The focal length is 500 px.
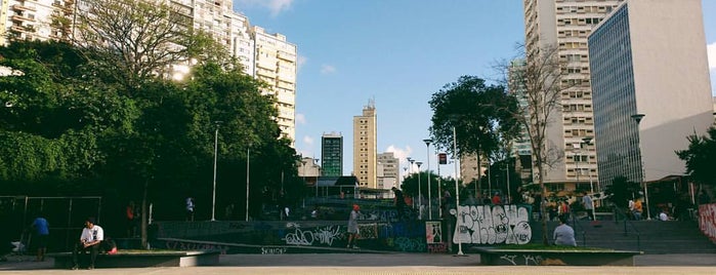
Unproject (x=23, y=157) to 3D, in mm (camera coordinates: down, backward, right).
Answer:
(880, -22219, -14757)

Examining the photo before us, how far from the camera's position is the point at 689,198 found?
39281 millimetres

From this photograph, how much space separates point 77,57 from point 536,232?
133ft

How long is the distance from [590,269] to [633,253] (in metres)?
1.85

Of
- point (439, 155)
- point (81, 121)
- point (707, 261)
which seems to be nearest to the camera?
point (707, 261)

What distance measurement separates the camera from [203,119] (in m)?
31.4

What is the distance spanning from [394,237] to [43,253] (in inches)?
516

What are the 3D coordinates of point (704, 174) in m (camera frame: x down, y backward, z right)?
(2.35, -31.77, 21.81)

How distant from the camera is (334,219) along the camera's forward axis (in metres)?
36.9

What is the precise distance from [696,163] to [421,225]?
21827 millimetres

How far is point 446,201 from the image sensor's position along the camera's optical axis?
25.7 metres

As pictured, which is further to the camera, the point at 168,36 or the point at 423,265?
the point at 168,36

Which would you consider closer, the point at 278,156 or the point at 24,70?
the point at 24,70

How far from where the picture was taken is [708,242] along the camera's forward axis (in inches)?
818

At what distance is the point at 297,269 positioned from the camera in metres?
12.3

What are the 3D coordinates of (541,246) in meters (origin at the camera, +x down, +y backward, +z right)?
(3.13, -14.48, 5.26)

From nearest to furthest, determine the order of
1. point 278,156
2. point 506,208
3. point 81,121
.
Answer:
point 506,208
point 81,121
point 278,156

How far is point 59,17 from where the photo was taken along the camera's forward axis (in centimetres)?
3550

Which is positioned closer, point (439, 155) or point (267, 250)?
point (267, 250)

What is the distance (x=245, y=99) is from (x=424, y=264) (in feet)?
76.4

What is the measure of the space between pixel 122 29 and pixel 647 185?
237ft

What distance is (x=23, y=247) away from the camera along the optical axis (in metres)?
18.1

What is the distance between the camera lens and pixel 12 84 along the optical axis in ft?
81.5
